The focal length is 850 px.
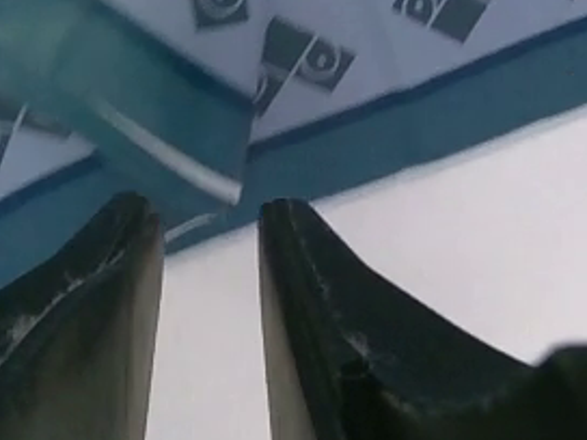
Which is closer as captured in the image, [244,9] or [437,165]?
[244,9]

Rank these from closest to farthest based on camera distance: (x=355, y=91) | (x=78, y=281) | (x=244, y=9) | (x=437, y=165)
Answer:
(x=78, y=281)
(x=244, y=9)
(x=355, y=91)
(x=437, y=165)

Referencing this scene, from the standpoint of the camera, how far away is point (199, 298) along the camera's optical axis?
29.0 cm

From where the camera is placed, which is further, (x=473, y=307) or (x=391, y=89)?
(x=473, y=307)

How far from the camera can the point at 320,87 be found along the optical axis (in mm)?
261

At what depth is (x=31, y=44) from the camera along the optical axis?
0.213 m

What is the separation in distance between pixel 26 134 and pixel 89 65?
0.110 feet

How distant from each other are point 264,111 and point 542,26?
0.096 m

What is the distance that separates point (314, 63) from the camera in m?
0.256

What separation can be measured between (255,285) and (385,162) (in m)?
0.061

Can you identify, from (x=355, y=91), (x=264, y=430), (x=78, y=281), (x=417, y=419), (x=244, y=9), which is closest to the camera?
(x=417, y=419)

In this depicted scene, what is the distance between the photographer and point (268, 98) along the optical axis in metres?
0.257

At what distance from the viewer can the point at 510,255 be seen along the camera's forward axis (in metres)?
0.326

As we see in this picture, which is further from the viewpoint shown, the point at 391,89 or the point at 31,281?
the point at 391,89

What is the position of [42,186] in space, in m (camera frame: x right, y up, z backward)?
(-0.074, 0.010, -0.247)

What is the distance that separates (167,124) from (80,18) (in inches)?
1.46

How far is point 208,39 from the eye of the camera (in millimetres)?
219

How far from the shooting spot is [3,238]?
0.819ft

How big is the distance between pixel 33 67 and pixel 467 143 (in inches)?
5.83

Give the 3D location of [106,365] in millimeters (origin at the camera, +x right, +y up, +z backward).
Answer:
(-20, -15, -90)

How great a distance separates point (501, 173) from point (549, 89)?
0.110 feet

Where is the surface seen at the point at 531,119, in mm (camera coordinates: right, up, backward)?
(81, 35, -296)

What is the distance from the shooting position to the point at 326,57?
0.841 feet
